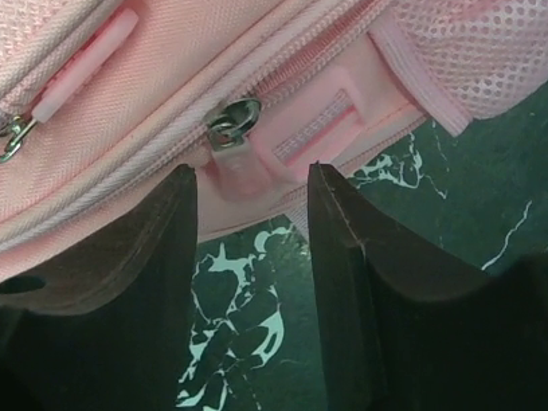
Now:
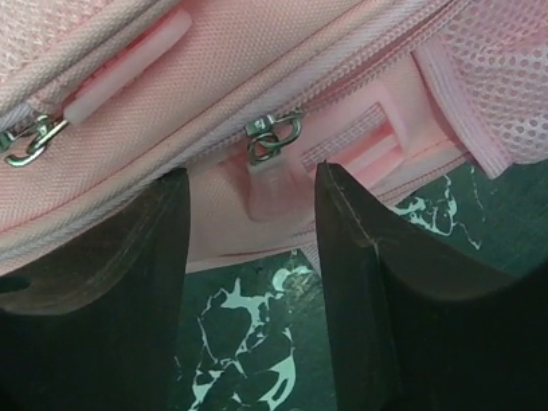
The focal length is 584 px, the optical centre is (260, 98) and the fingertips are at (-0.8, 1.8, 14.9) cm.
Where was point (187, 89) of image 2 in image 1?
[143, 81]
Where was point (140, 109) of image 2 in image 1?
[102, 102]
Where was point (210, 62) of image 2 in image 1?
[161, 54]
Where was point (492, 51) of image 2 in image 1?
[443, 21]
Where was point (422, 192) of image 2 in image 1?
[388, 150]
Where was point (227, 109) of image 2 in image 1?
[185, 99]
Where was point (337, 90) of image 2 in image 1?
[291, 73]
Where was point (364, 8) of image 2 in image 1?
out of view
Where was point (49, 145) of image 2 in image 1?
[24, 142]
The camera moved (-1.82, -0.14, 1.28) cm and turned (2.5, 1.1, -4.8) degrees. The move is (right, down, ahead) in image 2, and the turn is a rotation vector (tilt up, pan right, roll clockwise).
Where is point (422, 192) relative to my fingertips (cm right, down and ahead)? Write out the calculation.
Match in image 1: (388, 150)
Lens distortion: small
With the camera's turn undone = (388, 150) rotated by (-2.5, -1.1, 4.8) degrees = (371, 186)
Parallax in x = 371 - 422 = -51 px
Pixels from centre = 371 - 260 = 111 px
Depth = (focal length * move right - pixels from centre * move ahead) / parallax = (584 * (-1.82) - 111 * 1.28) / (-51) = (-1062.88 - 142.08) / (-51) = -1204.96 / (-51) = 23.6 cm
Right of the camera = (x - centre x) * depth / focal length = (422 - 260) * 23.6 / 584 = 6.5 cm
Down from the camera = (y - centre y) * depth / focal length = (192 - 98) * 23.6 / 584 = 3.8 cm
From the fingertips = (right, down, depth) - fingertips = (6.5, 3.8, 23.6) - (-0.8, 1.8, 14.9) = (7.3, 2.0, 8.7) cm
Is that point where the fingertips would close? no
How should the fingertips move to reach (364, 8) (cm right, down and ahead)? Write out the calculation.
Match in image 1: out of view, so can't triangulate
Depth by eye: about 13.1 cm
Right of the camera = (x - centre x) * depth / focal length = (364 - 260) * 13.1 / 584 = 2.3 cm
Down from the camera = (y - centre y) * depth / focal length = (8 - 98) * 13.1 / 584 = -2.0 cm
From the fingertips = (right, down, depth) - fingertips = (2.3, -2.0, 13.1) - (-0.8, 1.8, 14.9) = (3.1, -3.8, -1.8) cm
Is that point where the fingertips would close? no
